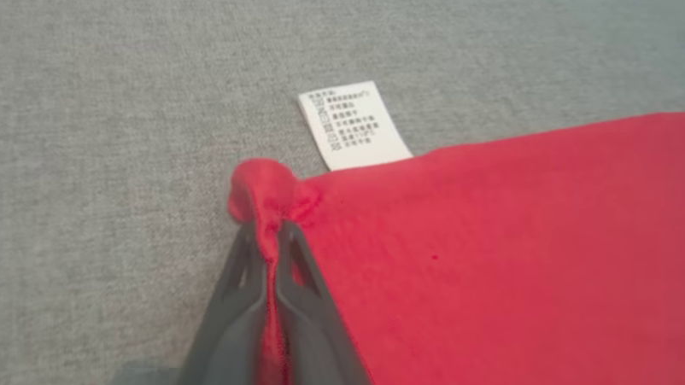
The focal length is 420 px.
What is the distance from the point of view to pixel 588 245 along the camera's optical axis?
132 millimetres

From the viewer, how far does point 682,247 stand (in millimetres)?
141

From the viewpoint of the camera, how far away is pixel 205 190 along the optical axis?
10.5 centimetres

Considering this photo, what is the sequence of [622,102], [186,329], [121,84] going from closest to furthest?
[186,329] → [121,84] → [622,102]

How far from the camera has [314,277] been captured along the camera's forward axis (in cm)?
8.4

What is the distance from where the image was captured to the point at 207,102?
12.1cm

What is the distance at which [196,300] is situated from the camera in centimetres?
8.9

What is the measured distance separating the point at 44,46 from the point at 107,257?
7.5 cm

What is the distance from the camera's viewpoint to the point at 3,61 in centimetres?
10.8

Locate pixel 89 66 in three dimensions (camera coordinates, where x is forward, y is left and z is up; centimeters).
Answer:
(11.6, 7.5, 3.8)

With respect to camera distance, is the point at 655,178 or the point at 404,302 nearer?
the point at 404,302

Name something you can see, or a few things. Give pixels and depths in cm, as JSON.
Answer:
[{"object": "label", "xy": [354, 124], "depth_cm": 13.3}, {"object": "garment", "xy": [585, 287], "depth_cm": 12.3}]

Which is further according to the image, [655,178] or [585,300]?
[655,178]

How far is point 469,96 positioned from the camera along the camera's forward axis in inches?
6.20

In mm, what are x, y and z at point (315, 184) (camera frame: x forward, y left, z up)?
(115, 8, 2)

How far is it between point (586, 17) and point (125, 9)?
0.21m

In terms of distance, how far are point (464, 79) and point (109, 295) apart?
138mm

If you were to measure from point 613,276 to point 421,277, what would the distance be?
0.06 meters
